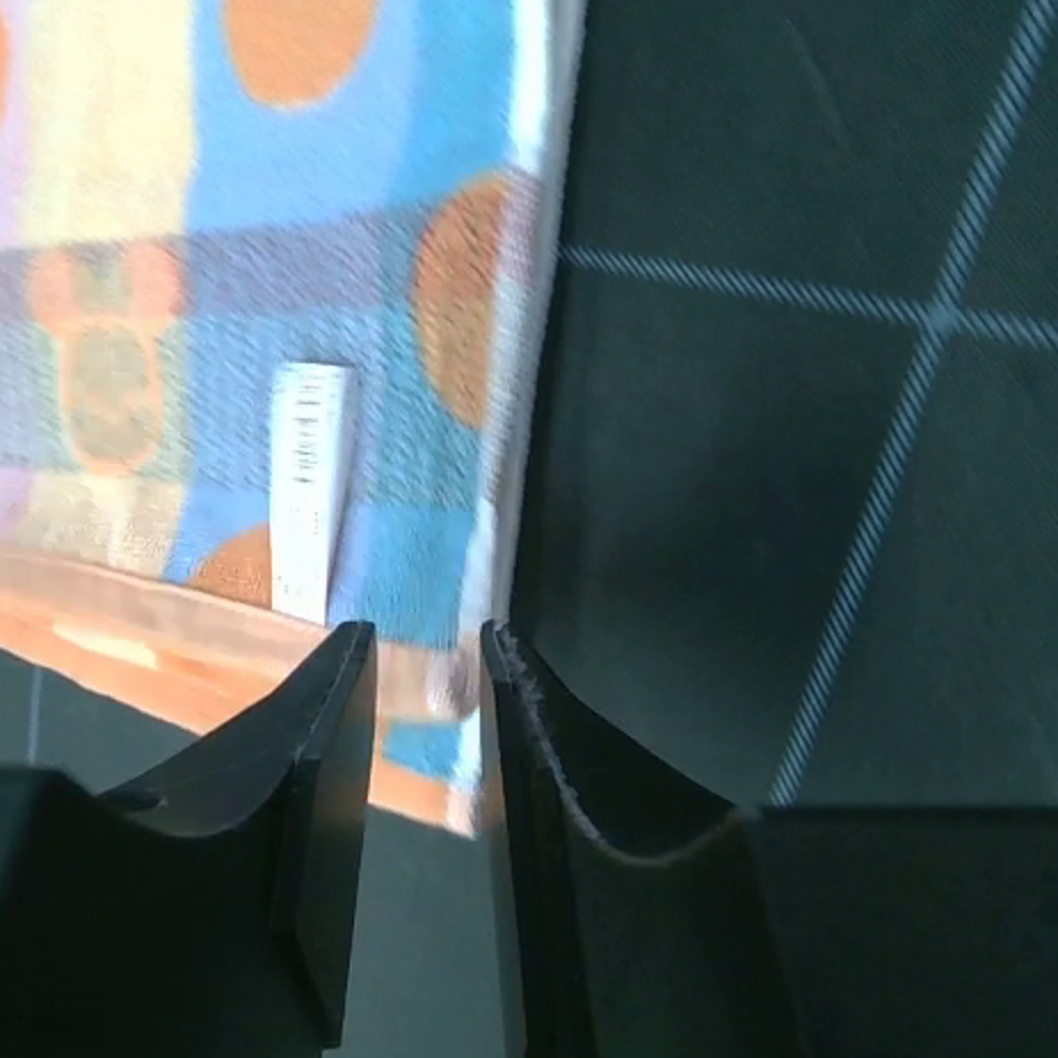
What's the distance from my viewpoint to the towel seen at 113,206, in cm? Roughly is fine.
22 centimeters

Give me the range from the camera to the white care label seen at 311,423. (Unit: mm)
189 millimeters

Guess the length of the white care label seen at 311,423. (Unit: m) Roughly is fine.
0.06 meters

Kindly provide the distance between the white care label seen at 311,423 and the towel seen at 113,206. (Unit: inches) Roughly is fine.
3 inches

